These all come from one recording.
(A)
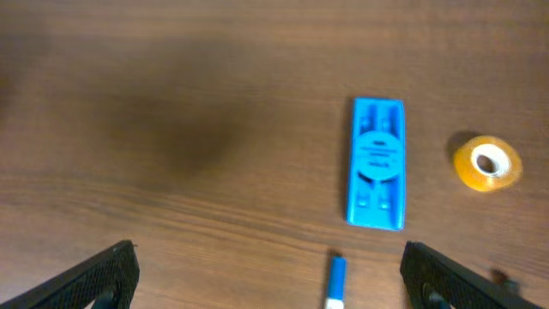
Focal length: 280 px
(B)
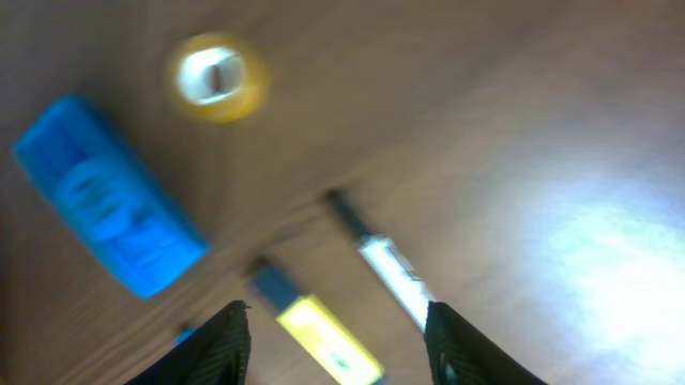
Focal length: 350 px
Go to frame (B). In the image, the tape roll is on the left.
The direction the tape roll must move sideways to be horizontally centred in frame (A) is left.
